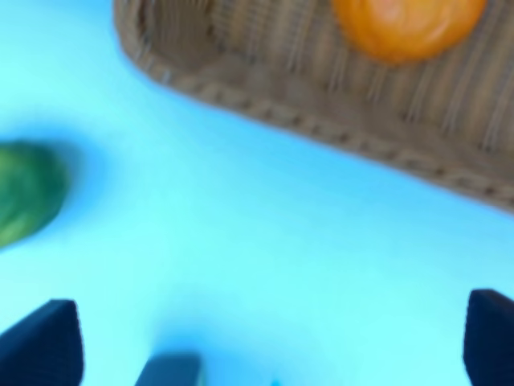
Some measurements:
After turning the printed photo 180 degrees, which side of the orange at (397,31) is the green round fruit at (34,184) on, left or right?
Answer:
right
From the camera's view, which side of the gripper is the orange at (397,31) not on, left or right?
Answer:
left
Rotating the picture 90 degrees counterclockwise, which would sit farther right, the green round fruit at (34,184) or the orange at (397,31)?
Answer:
the green round fruit
Which border of the image, left or right, is nearer to the green round fruit at (34,184)?
Answer:
left
If you scatter-plot the objects' pixel coordinates on matplotlib's default y-up axes without inverting them, which of the orange at (397,31) or the green round fruit at (34,184) is plotted lower?
Answer:
the orange
